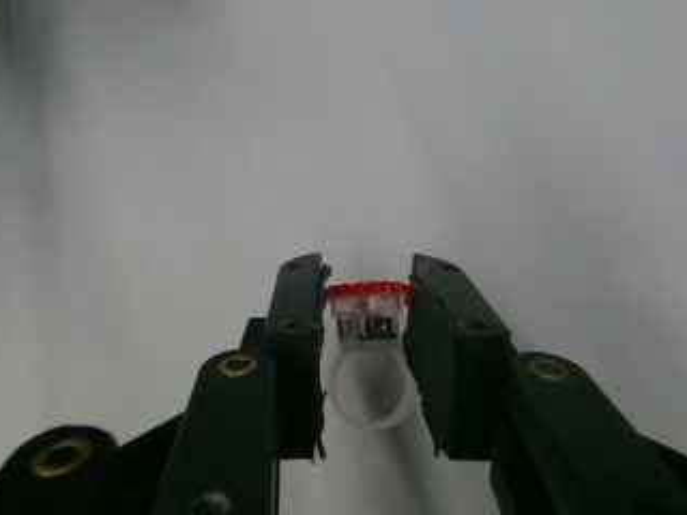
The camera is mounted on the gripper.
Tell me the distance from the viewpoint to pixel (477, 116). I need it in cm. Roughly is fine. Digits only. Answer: 15
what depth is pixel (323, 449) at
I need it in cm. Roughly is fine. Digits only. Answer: 12
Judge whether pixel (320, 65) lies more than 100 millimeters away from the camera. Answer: yes
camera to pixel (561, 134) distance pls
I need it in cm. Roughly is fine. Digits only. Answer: 15
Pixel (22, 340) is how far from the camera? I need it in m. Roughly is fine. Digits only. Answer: 0.14
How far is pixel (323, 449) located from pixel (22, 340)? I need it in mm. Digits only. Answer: 102
